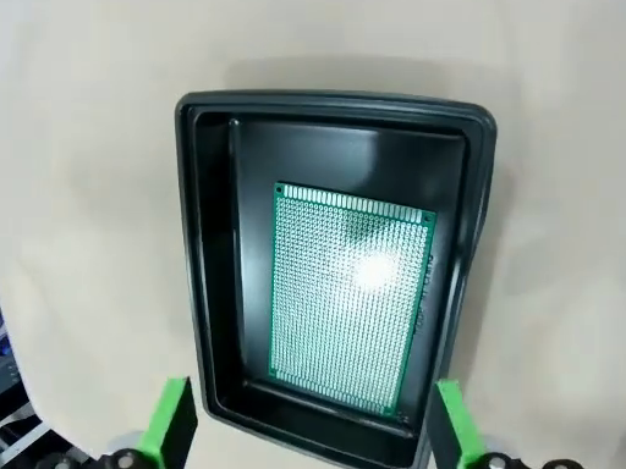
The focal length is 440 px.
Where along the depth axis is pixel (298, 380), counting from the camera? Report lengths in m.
0.250
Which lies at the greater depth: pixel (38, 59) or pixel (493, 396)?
pixel (38, 59)
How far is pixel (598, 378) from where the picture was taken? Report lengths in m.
0.176
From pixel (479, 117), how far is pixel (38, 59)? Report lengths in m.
0.310
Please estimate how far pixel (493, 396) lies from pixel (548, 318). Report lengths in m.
0.053
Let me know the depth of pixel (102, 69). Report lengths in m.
0.245
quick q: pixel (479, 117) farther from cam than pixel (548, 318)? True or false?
false
